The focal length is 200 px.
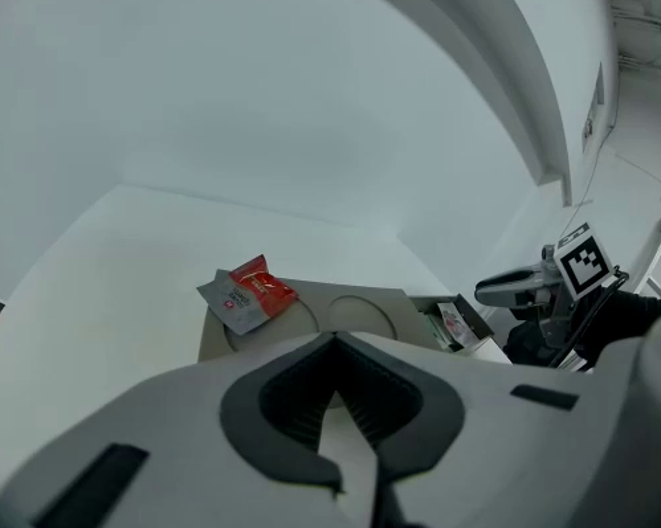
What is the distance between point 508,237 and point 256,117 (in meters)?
1.595

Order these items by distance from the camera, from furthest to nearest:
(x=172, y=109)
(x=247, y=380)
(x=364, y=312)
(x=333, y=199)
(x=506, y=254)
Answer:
(x=506, y=254)
(x=333, y=199)
(x=172, y=109)
(x=364, y=312)
(x=247, y=380)

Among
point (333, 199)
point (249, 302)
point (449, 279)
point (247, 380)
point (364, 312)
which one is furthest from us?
point (449, 279)

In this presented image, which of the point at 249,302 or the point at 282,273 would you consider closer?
the point at 249,302

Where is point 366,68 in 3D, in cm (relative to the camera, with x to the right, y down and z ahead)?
(7.8, -41.7, 30.4)

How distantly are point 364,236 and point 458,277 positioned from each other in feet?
3.018

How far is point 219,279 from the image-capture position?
17.0 centimetres

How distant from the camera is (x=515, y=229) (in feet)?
3.585

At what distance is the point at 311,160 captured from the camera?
16.45 inches

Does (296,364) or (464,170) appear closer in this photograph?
(296,364)

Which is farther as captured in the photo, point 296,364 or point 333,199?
point 333,199

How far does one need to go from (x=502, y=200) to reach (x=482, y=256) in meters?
0.412

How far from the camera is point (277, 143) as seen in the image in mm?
368

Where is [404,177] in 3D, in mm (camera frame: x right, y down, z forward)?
(220, -250, 530)

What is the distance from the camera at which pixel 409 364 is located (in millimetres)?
74

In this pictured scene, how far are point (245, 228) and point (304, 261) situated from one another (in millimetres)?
134

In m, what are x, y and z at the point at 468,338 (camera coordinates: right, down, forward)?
(0.257, 0.147, 0.329)

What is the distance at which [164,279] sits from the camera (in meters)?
0.214

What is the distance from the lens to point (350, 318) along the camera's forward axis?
0.207 m

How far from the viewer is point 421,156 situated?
1.637 feet

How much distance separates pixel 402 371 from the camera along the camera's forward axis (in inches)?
2.75

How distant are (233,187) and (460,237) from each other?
3.132 feet

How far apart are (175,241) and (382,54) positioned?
554 millimetres
